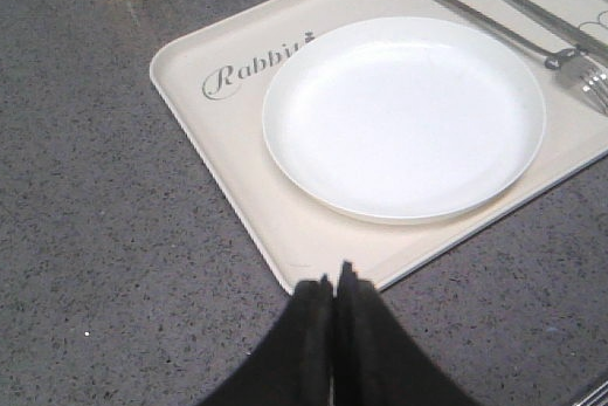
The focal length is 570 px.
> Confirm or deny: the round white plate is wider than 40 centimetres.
Nope
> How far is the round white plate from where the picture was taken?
39.0 centimetres
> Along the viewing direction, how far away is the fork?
39.4 centimetres
